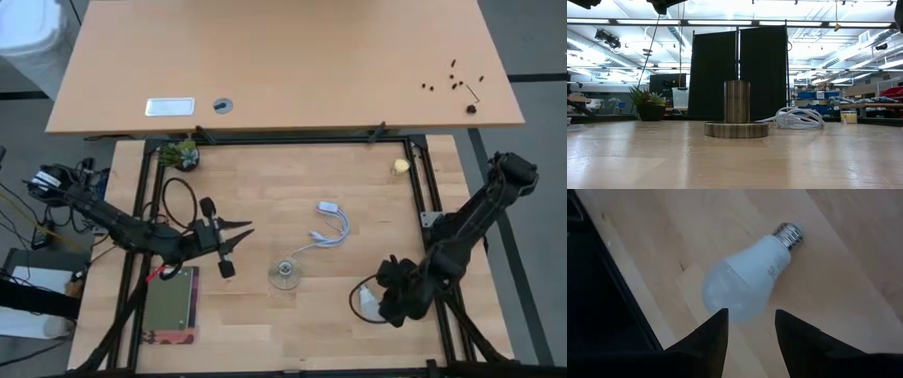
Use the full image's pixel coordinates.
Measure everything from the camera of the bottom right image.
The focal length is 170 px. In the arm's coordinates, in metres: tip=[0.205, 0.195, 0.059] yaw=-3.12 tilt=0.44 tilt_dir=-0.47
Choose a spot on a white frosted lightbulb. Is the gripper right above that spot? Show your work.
White frosted lightbulb: at (743, 283)
Where the gripper would land: (761, 305)
Error right in the picture ≈ -0.012 m
Error up in the picture ≈ 0.016 m
Picture right, in the arm's axes = (cos(yaw), sin(yaw)) = (cos(-3.12), sin(-3.12)) = (-1.000, -0.022)
Picture up, in the arm's axes = (-sin(yaw), cos(yaw)) = (0.022, -1.000)
Move = error right * picture right + error up * picture up = -0.012 * (-1.000, -0.022) + 0.016 * (0.022, -1.000) = (0.012, -0.016) m
Goal = tip + move = (0.205, 0.195) + (0.012, -0.016) = (0.217, 0.179) m
Length of the move = sqrt(0.012^2 + (-0.016)^2) = 0.02000 m
Lined up (within 0.02 m)? 0.02000 >= 0.02, so no
